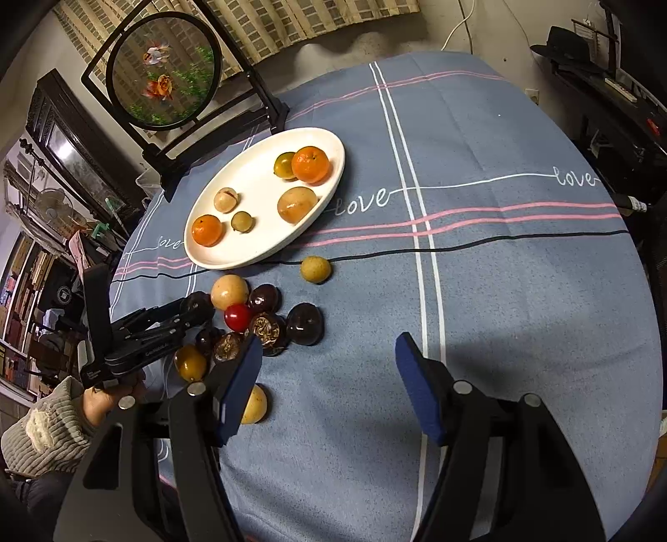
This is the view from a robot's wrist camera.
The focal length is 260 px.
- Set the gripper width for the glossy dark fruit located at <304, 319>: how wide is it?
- around 1.2 inches
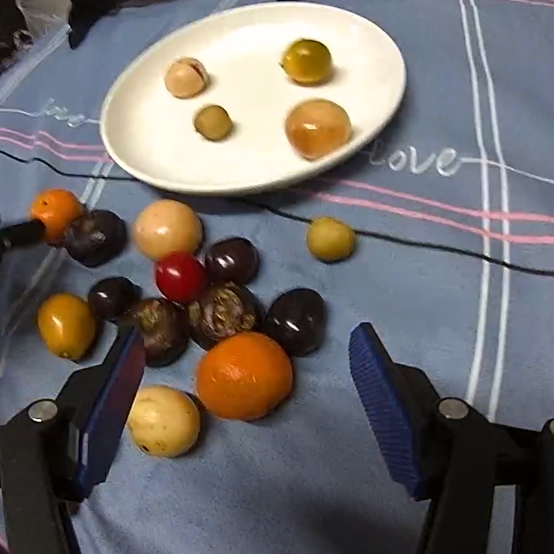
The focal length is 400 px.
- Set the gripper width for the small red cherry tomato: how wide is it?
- around 1.2 inches
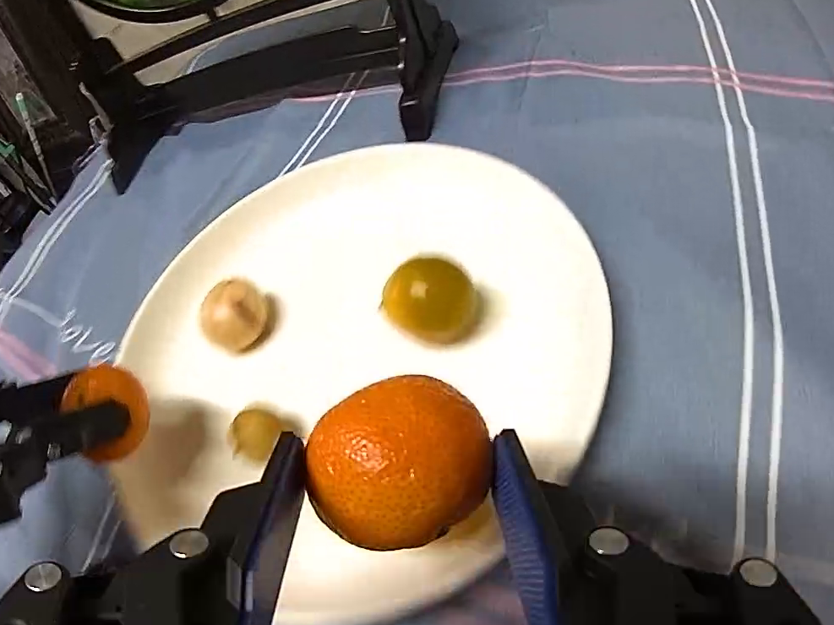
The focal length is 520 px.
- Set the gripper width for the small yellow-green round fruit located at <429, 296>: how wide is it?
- around 1.7 inches
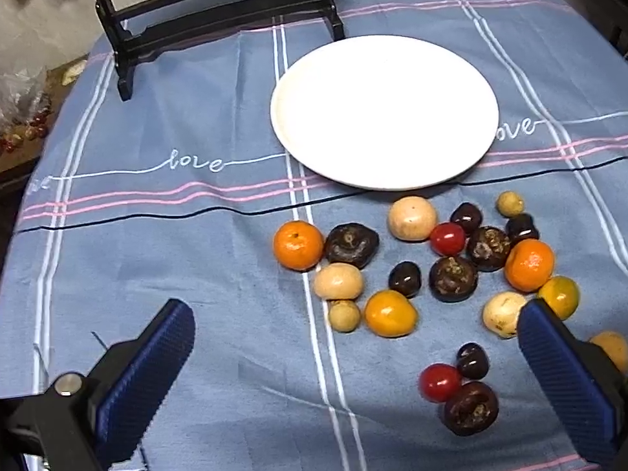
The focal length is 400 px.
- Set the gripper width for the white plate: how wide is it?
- around 10.2 inches
